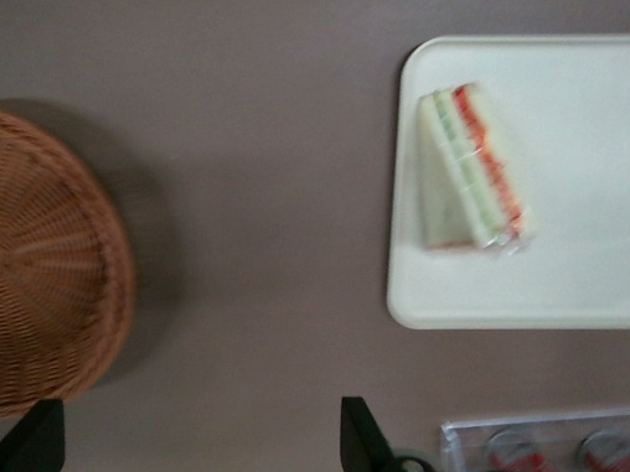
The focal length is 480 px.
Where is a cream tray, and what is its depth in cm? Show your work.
Position in the image: (588, 274)
Edges: (524, 36), (524, 328)
Apparent span = 328 - 36 = 292 px
Real span ~ 27.0 cm
Depth = focal length * real span / apparent span = 480 * 27.0 / 292 = 44.4 cm
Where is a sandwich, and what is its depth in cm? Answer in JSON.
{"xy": [471, 175], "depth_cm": 35.0}
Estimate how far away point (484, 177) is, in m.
0.343
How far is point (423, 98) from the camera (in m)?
0.413
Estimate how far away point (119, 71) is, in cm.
41.6
